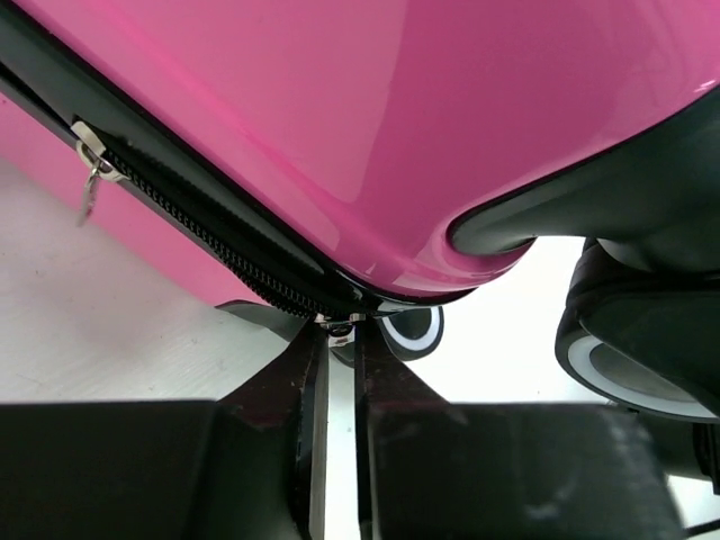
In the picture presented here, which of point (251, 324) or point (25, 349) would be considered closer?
point (25, 349)

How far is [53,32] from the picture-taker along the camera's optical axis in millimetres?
92

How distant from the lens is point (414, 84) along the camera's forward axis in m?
0.073

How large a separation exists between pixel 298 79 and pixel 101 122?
0.056 meters

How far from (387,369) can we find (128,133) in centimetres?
8.2

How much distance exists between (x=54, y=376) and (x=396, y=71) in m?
0.195

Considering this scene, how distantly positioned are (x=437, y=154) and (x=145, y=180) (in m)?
0.074

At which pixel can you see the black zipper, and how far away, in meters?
[214,242], 0.116 meters

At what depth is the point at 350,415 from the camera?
0.267 m

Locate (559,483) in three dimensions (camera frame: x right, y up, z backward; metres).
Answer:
(0.014, -0.014, -0.030)

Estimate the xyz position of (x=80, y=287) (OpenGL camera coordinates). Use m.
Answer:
(-0.129, -0.005, -0.199)

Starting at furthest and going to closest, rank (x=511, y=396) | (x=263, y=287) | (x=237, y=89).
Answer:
(x=511, y=396) → (x=263, y=287) → (x=237, y=89)

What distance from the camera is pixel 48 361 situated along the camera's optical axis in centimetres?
18.7

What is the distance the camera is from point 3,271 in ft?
0.603

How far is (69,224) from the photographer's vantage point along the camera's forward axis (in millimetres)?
201

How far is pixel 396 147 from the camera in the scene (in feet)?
0.274

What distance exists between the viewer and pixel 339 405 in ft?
0.867

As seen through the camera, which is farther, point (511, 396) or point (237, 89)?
point (511, 396)
